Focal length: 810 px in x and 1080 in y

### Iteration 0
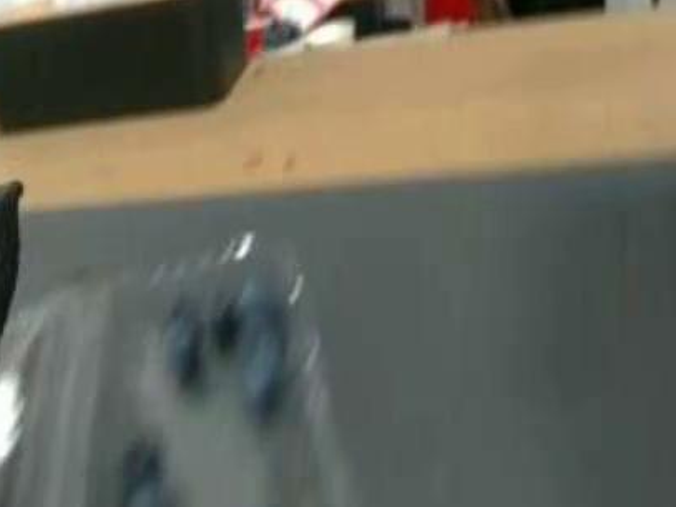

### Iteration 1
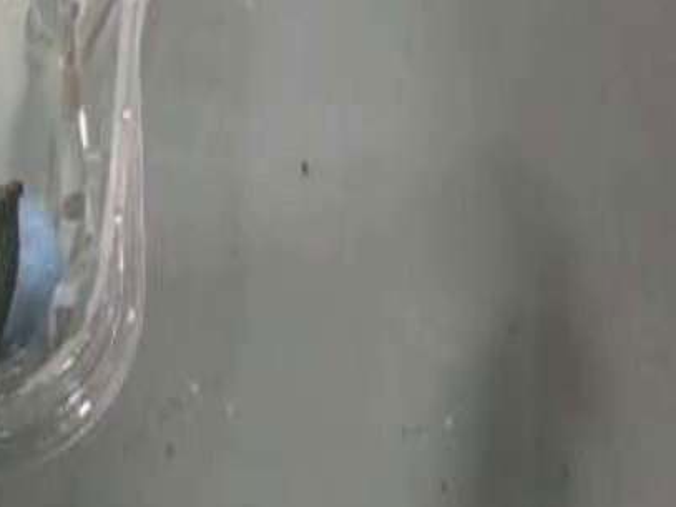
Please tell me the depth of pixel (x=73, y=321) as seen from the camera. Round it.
About 15 cm

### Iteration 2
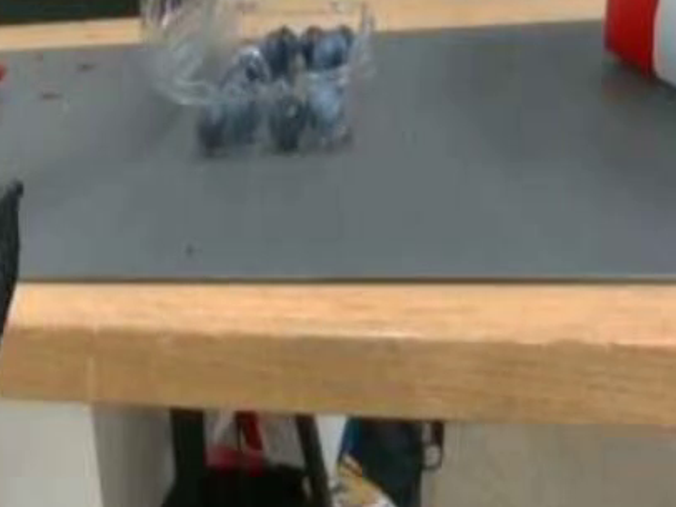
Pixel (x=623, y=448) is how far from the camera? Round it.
About 163 cm
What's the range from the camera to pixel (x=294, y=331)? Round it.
About 25 cm
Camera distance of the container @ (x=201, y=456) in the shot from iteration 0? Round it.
About 35 cm

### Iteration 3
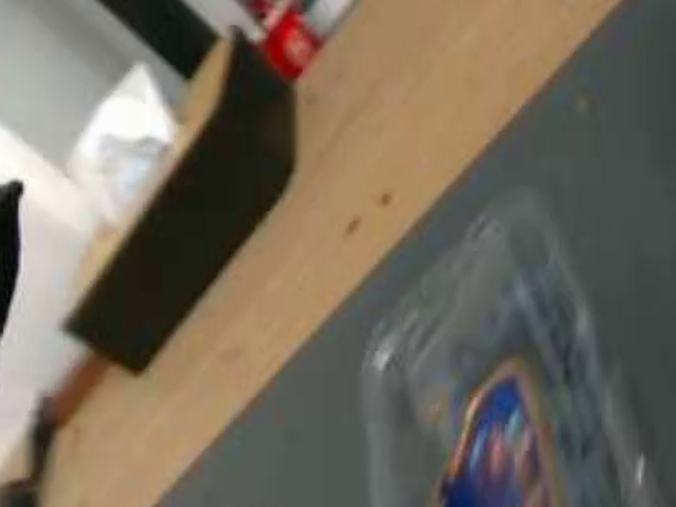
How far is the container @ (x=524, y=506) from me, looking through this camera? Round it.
About 32 cm
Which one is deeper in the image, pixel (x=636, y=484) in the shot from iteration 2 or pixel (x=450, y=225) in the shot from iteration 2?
Pixel (x=636, y=484) in the shot from iteration 2
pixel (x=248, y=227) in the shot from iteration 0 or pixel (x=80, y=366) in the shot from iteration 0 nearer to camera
Pixel (x=80, y=366) in the shot from iteration 0
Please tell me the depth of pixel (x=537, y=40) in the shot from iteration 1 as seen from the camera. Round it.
About 19 cm
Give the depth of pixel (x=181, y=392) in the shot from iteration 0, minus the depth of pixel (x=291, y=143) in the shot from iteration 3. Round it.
-23 cm
